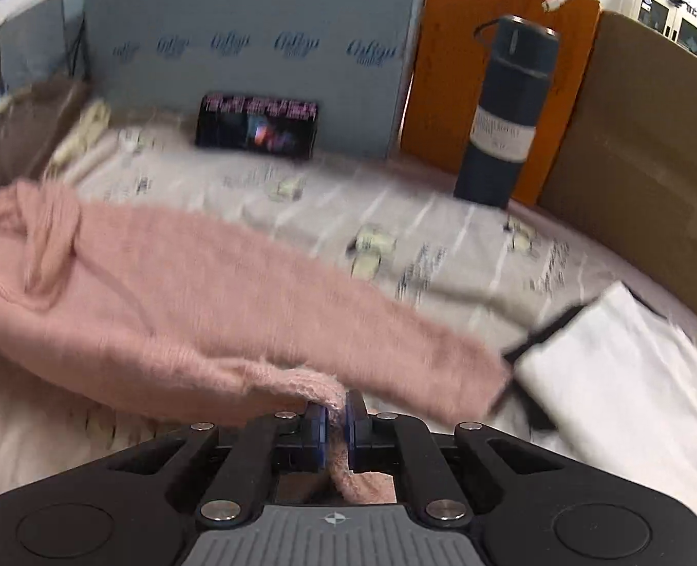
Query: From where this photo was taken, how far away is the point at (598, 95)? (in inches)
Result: 12.7
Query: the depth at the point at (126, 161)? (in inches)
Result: 16.1
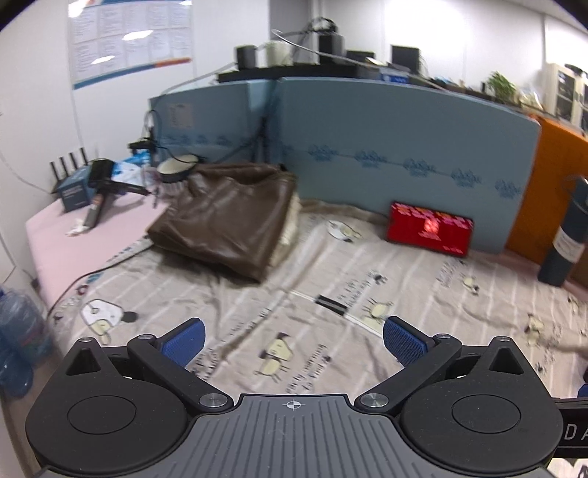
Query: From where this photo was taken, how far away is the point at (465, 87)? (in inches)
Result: 97.4
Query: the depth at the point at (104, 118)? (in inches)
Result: 58.8
